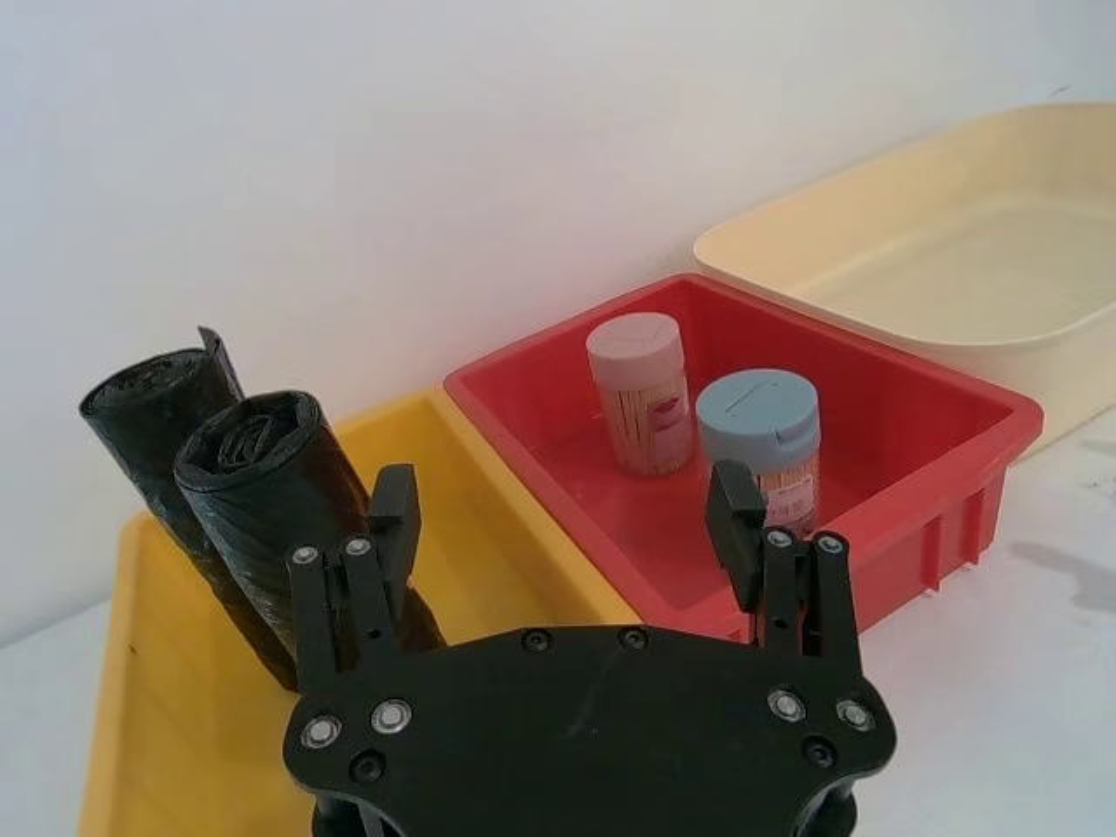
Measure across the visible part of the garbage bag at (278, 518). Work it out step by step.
Real span ≈ 4.1 cm
Edges: (222, 554), (354, 472)
Span in the image = √((354 - 222)² + (554 - 472)²) = 155 px
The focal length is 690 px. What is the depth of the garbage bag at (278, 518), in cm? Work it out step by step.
Depth = focal length · real span / span in the image = 690 · 4.1 / 155 = 18.3 cm
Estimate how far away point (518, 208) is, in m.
0.460
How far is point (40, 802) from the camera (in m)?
0.307
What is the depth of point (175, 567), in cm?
36.2
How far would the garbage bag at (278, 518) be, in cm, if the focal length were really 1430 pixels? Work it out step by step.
Depth = focal length · real span / span in the image = 1430 · 4.1 / 155 = 37.8 cm
